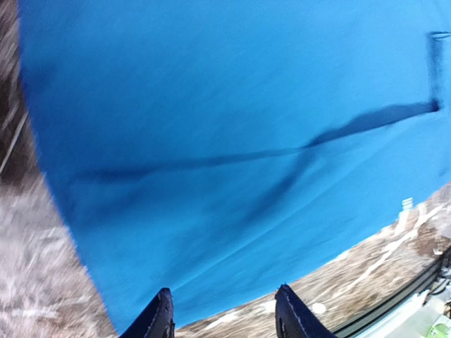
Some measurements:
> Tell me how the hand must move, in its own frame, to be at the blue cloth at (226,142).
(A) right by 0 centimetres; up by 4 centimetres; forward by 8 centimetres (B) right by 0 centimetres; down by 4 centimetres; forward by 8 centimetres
A
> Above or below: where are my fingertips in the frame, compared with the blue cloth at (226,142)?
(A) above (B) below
B
